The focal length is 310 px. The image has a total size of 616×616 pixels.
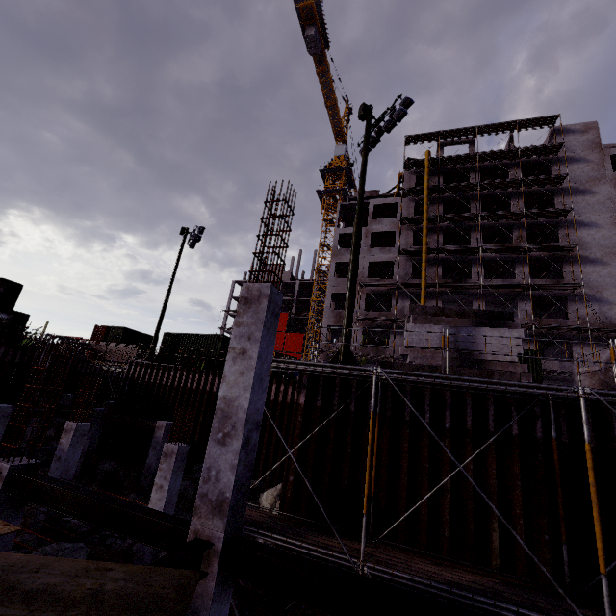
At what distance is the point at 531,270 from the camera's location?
1347 inches

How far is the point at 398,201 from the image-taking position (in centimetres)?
3781

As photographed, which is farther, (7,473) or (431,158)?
(431,158)

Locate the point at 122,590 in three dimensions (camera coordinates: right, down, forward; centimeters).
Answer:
(-193, 294, 321)

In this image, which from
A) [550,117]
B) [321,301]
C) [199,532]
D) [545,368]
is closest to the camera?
[199,532]

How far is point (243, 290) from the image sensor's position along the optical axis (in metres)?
5.84

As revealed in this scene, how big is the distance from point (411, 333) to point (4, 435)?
94.5 feet

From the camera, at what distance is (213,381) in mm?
19594

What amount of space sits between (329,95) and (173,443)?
5701cm

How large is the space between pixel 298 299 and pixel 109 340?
115 ft

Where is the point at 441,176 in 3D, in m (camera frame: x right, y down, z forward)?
(16.11, -15.88, 37.22)

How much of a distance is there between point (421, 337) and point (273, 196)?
8366mm

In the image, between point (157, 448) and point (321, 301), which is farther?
point (321, 301)

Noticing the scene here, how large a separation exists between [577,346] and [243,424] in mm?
33849

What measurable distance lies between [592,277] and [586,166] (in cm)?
1289

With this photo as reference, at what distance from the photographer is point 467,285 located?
102 ft

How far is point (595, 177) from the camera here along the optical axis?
31.9m

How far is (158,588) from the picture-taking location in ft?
10.9

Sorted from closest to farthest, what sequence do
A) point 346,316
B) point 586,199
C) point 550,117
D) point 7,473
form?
point 7,473 < point 346,316 < point 586,199 < point 550,117

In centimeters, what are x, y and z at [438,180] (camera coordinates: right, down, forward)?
(1561, -1527, 3688)

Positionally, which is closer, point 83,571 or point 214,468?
point 83,571

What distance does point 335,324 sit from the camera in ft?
115

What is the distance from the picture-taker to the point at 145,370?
2141 centimetres
